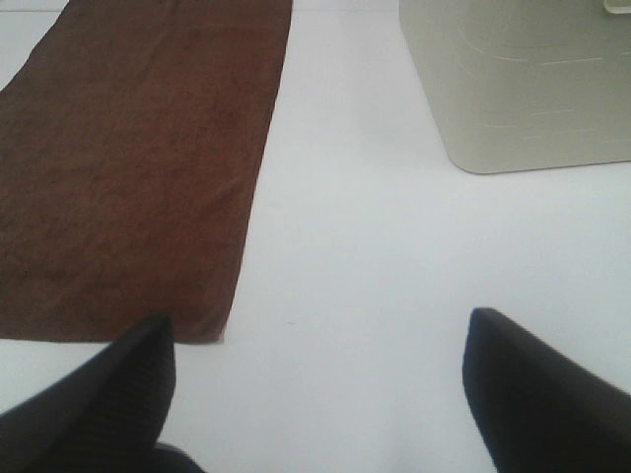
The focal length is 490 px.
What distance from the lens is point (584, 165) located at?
0.473m

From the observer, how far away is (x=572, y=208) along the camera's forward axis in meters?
0.442

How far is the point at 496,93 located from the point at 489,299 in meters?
0.161

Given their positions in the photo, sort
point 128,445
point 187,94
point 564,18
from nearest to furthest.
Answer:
point 128,445, point 564,18, point 187,94

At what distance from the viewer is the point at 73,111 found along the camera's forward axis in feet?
1.739

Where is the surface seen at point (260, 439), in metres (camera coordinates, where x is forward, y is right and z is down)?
(0.328, -0.036, 0.146)

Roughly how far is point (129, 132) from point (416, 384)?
36.9cm

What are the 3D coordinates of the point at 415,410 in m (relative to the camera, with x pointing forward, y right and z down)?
(0.337, 0.068, 0.130)

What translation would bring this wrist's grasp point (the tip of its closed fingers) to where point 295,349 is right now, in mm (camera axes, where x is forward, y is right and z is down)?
(245, -15, 65)

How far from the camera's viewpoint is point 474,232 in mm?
428

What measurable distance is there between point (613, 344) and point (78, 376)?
0.383m

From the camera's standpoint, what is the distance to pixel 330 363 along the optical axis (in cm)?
35.9

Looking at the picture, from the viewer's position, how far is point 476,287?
39.4 centimetres

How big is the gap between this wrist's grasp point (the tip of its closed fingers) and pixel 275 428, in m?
0.239

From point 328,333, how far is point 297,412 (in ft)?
0.201

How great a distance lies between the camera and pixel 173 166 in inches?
18.85

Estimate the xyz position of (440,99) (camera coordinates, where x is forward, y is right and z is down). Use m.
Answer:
(0.480, 0.121, -0.117)

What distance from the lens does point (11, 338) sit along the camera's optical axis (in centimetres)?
37.7

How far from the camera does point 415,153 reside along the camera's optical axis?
0.488 metres

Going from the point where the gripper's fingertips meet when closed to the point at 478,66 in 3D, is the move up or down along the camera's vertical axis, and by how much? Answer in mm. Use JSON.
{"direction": "up", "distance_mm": 149}

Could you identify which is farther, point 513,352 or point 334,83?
point 334,83

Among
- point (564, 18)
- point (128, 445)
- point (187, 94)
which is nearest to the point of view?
point (128, 445)

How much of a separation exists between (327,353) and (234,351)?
69 mm

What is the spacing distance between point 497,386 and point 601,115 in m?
0.394

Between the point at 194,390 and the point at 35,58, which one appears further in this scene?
the point at 35,58

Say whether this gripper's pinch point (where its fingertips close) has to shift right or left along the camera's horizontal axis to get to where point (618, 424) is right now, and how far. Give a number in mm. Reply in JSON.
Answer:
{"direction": "right", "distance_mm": 43}
